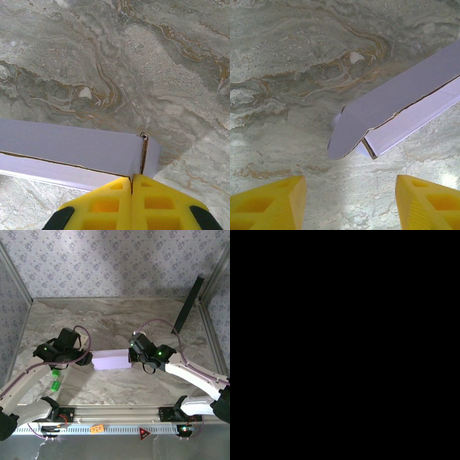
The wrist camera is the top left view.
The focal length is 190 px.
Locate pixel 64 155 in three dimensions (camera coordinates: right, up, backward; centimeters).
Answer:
(-3.1, -2.5, -11.9)

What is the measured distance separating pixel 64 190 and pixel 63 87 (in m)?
0.154

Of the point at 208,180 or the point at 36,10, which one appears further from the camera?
the point at 36,10

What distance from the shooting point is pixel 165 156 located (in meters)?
0.241

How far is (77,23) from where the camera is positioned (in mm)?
320

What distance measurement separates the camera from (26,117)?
1.025ft

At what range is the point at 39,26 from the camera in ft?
1.123

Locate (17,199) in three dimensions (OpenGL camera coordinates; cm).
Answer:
(-14.6, -12.7, -28.9)

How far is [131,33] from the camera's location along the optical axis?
289mm

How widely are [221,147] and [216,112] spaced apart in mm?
45

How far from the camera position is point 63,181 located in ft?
0.399

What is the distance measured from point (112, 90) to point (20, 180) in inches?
7.70

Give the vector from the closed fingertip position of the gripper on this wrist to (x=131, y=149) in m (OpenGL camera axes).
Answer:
(0.002, 0.015, -0.018)

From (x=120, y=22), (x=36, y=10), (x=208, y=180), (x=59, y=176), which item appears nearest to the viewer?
(x=59, y=176)

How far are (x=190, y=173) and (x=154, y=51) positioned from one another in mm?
177

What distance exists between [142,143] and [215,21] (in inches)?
9.44

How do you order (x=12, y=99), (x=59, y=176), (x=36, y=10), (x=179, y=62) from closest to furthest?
(x=59, y=176), (x=179, y=62), (x=12, y=99), (x=36, y=10)

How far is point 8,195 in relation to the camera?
294mm

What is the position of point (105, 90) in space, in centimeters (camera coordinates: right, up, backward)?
(-1.4, 3.6, -28.2)

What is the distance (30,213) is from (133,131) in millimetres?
191

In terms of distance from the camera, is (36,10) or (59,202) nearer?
(59,202)

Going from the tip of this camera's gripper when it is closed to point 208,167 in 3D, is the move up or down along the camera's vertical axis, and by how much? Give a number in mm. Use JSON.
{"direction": "down", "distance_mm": 29}

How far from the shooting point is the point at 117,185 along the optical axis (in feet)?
0.269

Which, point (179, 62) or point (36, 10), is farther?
point (36, 10)

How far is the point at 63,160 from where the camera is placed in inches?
4.53

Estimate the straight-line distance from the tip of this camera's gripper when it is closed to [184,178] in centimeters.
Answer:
16.4

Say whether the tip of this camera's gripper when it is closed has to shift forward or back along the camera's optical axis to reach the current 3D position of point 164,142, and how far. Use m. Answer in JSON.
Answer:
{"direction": "forward", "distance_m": 0.151}
